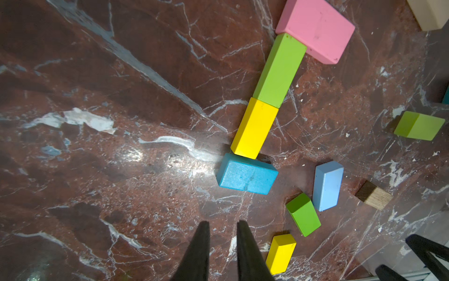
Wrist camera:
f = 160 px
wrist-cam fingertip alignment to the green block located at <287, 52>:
right 5.1 centimetres and up 9.0 centimetres
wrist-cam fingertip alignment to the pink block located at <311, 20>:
right 6.7 centimetres and up 11.0 centimetres
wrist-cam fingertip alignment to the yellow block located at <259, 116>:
right 3.2 centimetres and up 4.2 centimetres
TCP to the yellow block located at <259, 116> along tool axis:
7.1 centimetres
